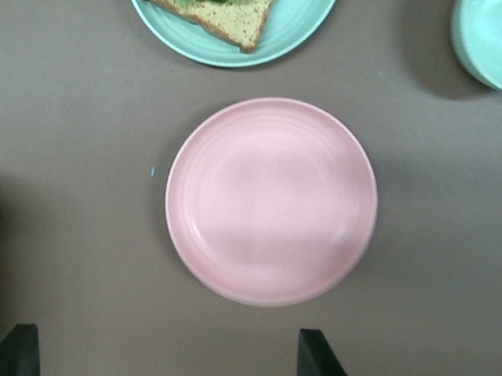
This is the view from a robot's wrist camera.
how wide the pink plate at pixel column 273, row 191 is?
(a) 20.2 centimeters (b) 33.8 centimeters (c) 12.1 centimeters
a
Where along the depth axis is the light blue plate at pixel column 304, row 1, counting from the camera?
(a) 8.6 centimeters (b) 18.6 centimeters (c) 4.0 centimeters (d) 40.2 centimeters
d
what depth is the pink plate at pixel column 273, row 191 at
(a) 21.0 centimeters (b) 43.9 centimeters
b
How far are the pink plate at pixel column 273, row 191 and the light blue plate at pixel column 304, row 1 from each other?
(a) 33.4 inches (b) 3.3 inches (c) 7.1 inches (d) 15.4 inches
c
